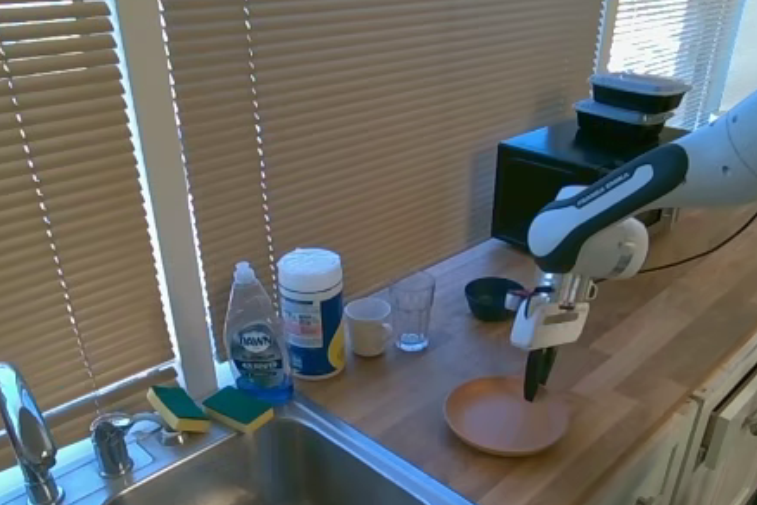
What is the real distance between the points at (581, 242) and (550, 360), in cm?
27.3
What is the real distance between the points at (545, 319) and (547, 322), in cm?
1.1
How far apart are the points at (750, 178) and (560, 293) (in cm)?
34.1
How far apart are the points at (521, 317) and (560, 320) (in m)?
0.100
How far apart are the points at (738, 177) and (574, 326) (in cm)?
42.0
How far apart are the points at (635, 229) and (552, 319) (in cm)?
18.8
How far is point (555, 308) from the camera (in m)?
1.079
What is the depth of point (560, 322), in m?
1.111
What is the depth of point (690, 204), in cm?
83.1
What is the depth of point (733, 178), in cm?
78.2
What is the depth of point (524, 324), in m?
1.045
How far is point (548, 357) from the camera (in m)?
1.139
